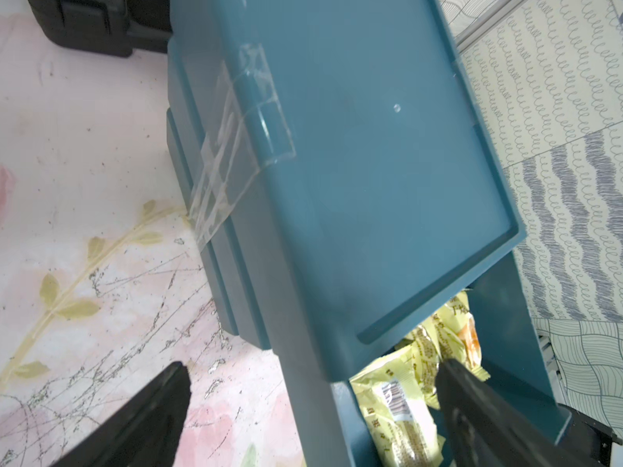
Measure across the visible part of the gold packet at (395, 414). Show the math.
True span ≈ 4.0 cm
Edge pixels: (367, 424), (425, 405)
Apparent span = √((425 - 367)² + (424 - 405)²) = 61 px
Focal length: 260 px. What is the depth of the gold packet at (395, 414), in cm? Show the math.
Distance from the camera = focal length × true span / apparent span = 260 × 4.0 / 61 = 17.0 cm
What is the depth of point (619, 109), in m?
0.495
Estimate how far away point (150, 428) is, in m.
0.073
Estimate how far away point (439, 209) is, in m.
0.154
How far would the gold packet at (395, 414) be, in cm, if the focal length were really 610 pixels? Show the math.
Distance from the camera = focal length × true span / apparent span = 610 × 4.0 / 61 = 40.0 cm
